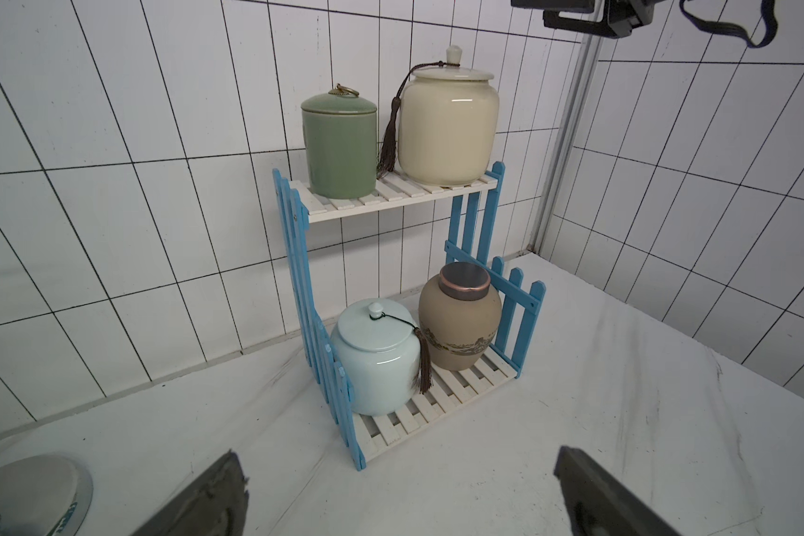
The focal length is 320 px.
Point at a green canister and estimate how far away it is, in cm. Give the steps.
Location: (339, 114)
Edges: (304, 141), (376, 141)
Apparent size = 376 − 304 = 72 px
True size ≈ 7.0 cm
Distance from the camera = focal length × true size / apparent size = 320 × 7.0 / 72 = 31.1 cm
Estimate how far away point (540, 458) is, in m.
0.410
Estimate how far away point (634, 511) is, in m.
0.067
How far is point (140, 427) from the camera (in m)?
0.417
